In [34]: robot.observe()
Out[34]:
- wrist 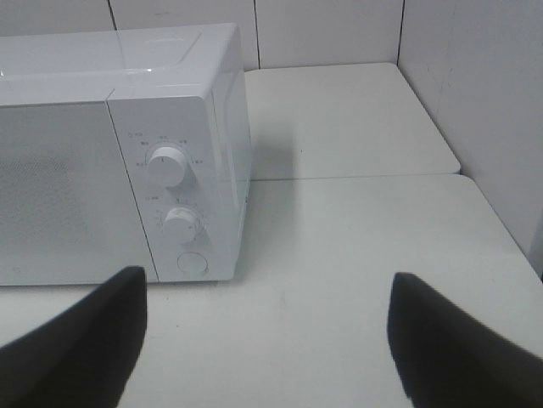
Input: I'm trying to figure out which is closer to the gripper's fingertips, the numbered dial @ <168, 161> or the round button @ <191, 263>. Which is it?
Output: numbered dial
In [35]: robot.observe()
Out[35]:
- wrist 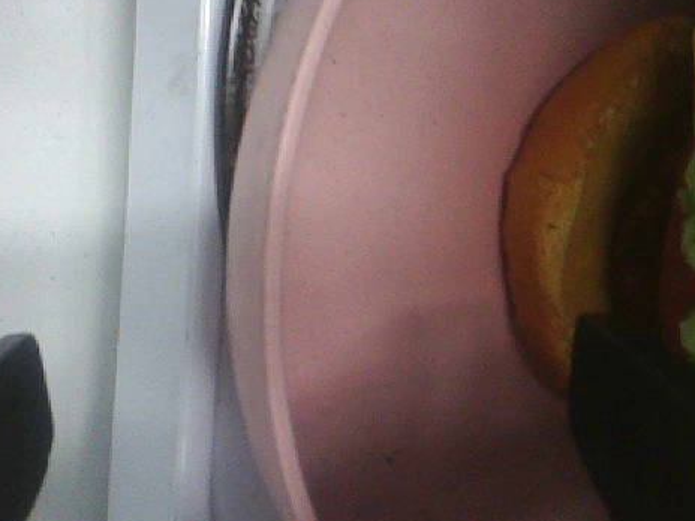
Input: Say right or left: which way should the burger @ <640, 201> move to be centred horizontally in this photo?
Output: left
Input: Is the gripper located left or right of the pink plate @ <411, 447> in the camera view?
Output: left
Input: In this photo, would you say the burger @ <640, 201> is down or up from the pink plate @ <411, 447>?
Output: up
